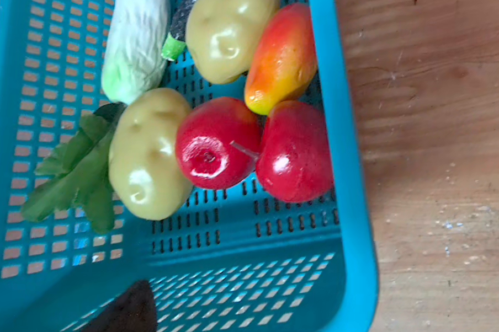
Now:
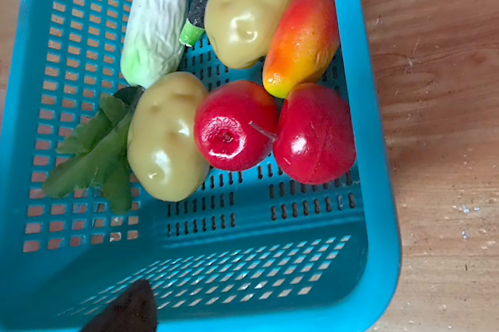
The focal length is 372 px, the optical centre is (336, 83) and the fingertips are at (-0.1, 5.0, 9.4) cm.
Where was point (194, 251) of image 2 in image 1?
[179, 269]
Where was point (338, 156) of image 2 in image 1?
[320, 173]
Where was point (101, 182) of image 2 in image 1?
[82, 203]
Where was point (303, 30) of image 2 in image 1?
[285, 47]
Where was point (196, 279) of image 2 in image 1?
[178, 302]
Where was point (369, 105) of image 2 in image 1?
[345, 122]
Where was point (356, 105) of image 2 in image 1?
[332, 122]
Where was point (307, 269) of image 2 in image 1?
[290, 292]
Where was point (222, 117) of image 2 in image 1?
[203, 136]
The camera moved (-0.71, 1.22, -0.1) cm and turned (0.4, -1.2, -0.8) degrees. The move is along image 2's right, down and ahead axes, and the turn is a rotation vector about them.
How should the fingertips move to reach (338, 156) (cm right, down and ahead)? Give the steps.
In image 1: (320, 173)
Lens distortion: small
With the camera's turn undone = (320, 173) rotated by (-0.4, 1.2, 0.8) degrees = (327, 176)
Shift in y = 176 - 156 = 20 px
Pixels from centre = 176 - 83 = 93 px
Depth = (focal length * move down - pixels from centre * move ahead) / shift = (372 * 1.22 - 93 * (-0.1)) / 20 = (453.84 - (-9.3)) / 20 = 463.14 / 20 = 23.2 cm
Right of the camera ~ 0.1 cm
Down from the camera ~ 4.2 cm
Offset = (right, down, depth) - fingertips = (0.1, 4.2, 23.2) - (-0.1, 5.0, 9.4) = (0.2, -0.8, 13.8) cm
Between the fingers? no
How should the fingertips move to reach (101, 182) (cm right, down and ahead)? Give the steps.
In image 1: (82, 203)
Lens distortion: small, but non-square pixels can throw off triangulation
Depth by eye ~ 28.2 cm
Right of the camera ~ -17.8 cm
Down from the camera ~ 7.0 cm
Offset = (right, down, depth) - fingertips = (-17.8, 7.0, 28.2) - (-0.1, 5.0, 9.4) = (-17.7, 2.0, 18.8) cm
Between the fingers? no
